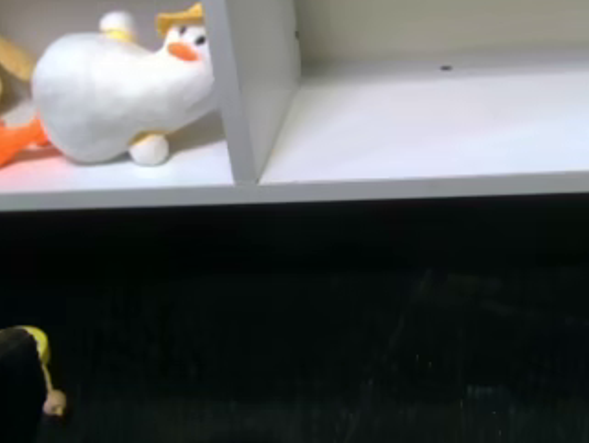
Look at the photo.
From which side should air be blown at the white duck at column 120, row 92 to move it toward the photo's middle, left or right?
left
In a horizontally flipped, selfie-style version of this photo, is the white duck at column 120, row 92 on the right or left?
right
